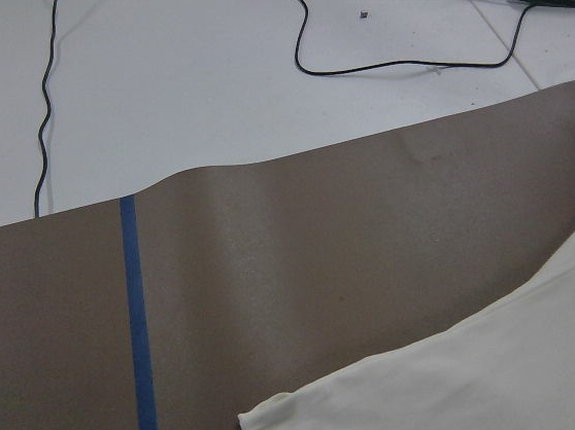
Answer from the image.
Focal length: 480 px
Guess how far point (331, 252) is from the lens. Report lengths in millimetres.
304 millimetres
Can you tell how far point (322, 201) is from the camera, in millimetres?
325 millimetres
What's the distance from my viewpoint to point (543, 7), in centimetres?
56.9 centimetres
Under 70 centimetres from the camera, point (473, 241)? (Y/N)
Y
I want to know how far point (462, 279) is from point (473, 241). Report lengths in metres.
0.028 metres
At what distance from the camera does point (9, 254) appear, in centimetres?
32.1 centimetres
